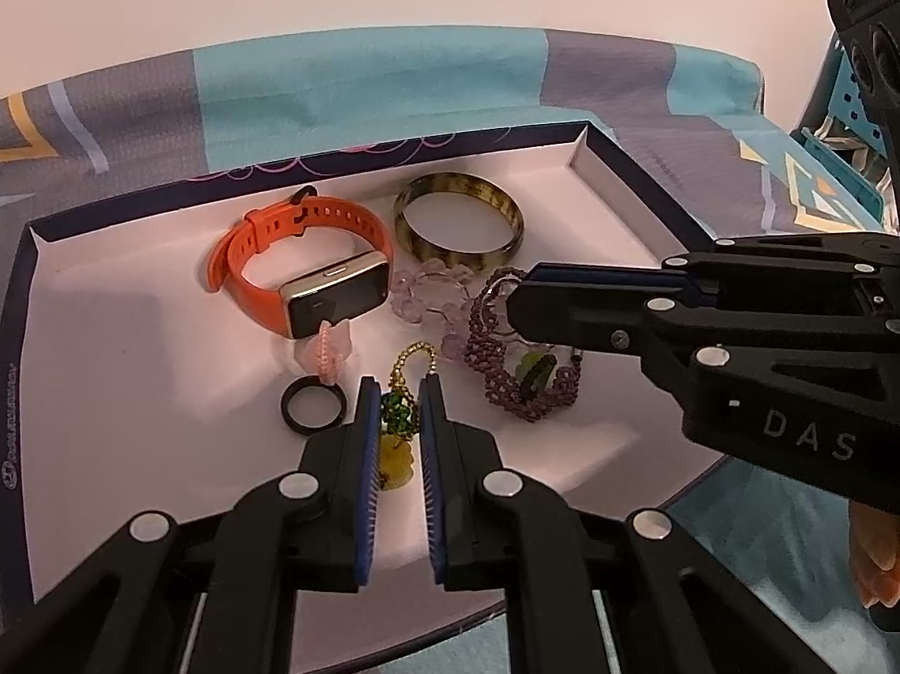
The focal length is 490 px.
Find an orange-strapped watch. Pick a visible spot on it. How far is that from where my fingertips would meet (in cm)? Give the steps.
Where the fingertips would meet: at (394, 393), depth ≈ 13.1 cm
Orange-strapped watch: at (341, 290), depth ≈ 17.0 cm
Ahead = object depth - fingertip depth = 17.0 - 13.1 = 3.9 cm
Right of the fingertips ≈ -1.9 cm
Down from the fingertips ≈ -2.7 cm
Total distance = √(ahead² + right² + down²) = √(3.9² + (-1.9)² + (-2.7)²) = 5.1 cm
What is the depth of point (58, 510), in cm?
11.7
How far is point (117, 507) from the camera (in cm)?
12.3
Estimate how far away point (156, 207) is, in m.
0.190
